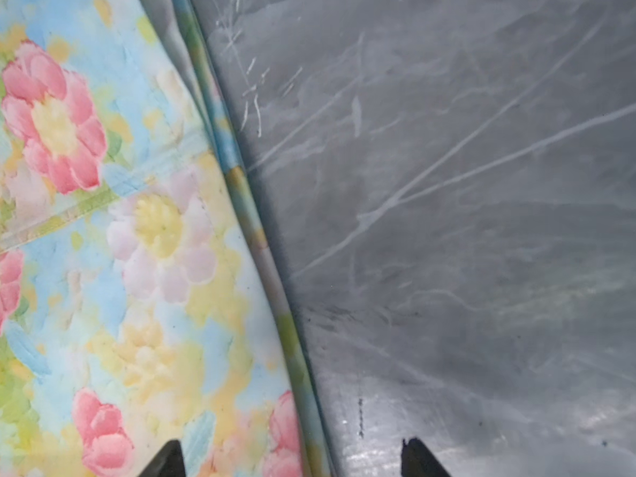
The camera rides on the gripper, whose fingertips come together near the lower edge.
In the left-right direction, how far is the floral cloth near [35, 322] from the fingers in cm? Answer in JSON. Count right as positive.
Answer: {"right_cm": -11.8}
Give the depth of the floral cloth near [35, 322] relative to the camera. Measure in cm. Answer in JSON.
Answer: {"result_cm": 16.3}
